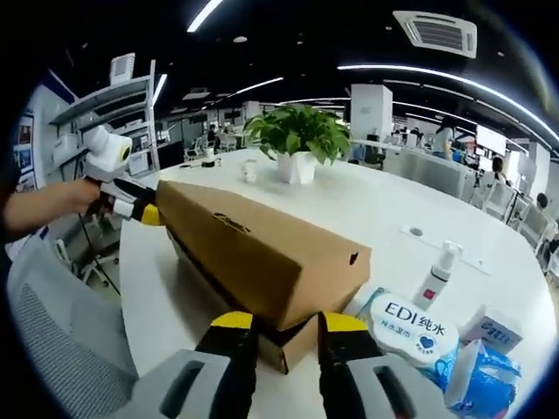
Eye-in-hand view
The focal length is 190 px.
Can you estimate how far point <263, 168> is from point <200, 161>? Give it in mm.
approximately 686 mm
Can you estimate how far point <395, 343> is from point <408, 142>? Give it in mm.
approximately 5481 mm
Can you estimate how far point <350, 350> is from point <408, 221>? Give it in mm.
approximately 496 mm
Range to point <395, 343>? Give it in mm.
approximately 105 mm
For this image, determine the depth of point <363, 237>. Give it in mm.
approximately 373 mm
